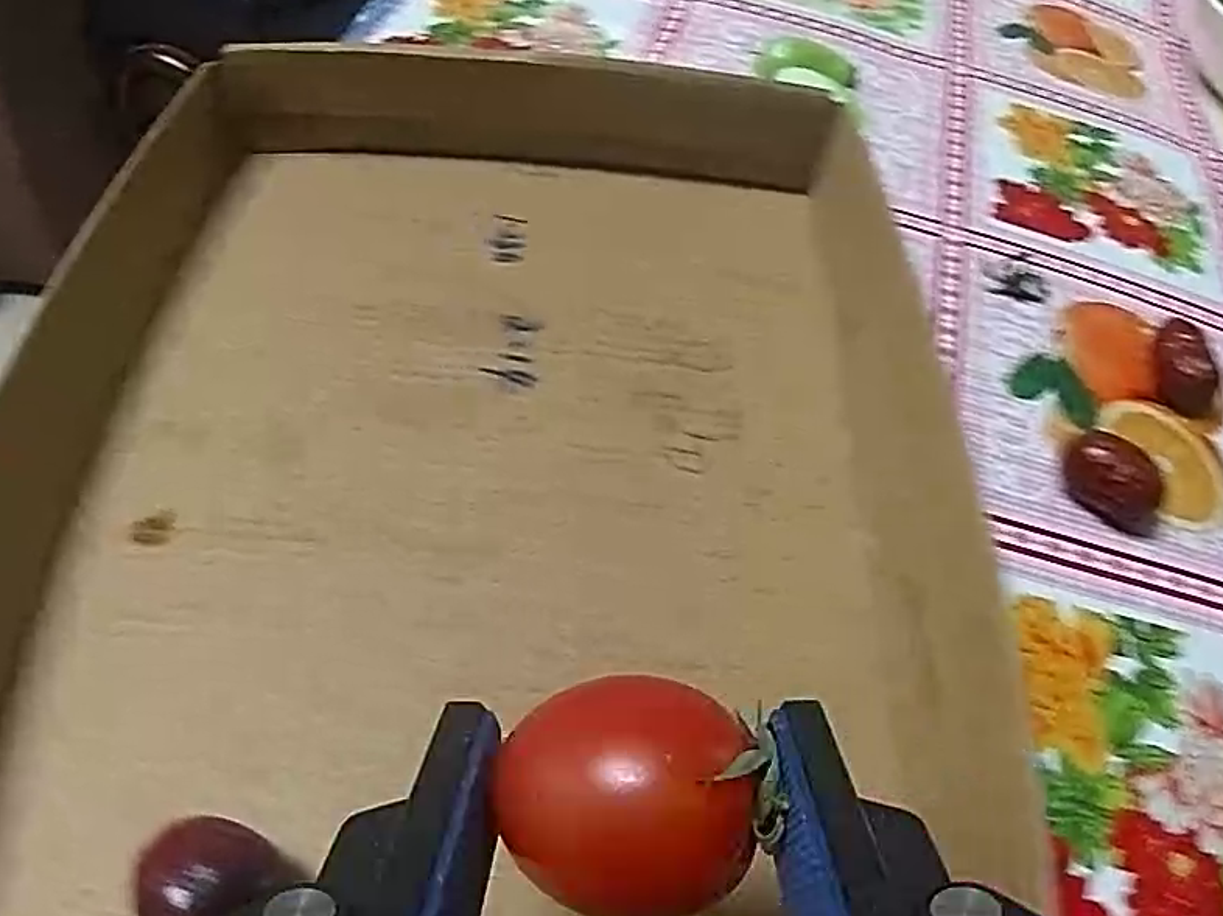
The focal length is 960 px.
What depth would a depth sensor at the camera report for the cardboard tray in meters?
=> 0.239
Tell me if the red tomato would slide into a 0.02 metres opening without touching the sides.
=> No.
